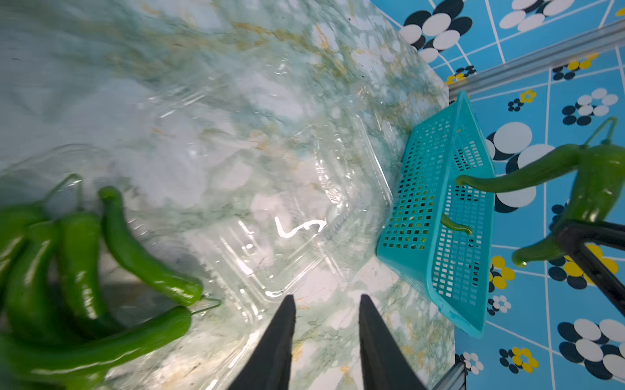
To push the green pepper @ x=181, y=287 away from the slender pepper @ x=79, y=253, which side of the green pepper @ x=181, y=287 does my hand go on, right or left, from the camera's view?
Left
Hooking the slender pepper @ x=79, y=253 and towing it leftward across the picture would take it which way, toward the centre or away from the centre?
Away from the centre
